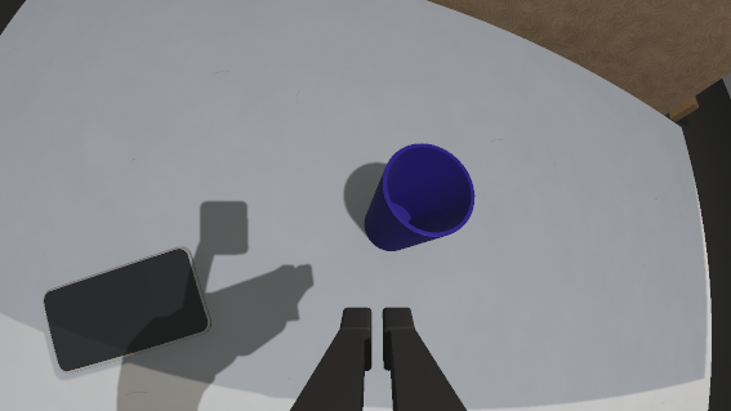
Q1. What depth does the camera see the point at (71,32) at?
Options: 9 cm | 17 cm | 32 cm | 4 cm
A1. 32 cm

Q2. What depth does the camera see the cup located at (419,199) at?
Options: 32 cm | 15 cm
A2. 32 cm

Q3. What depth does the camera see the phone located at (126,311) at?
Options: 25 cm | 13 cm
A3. 25 cm

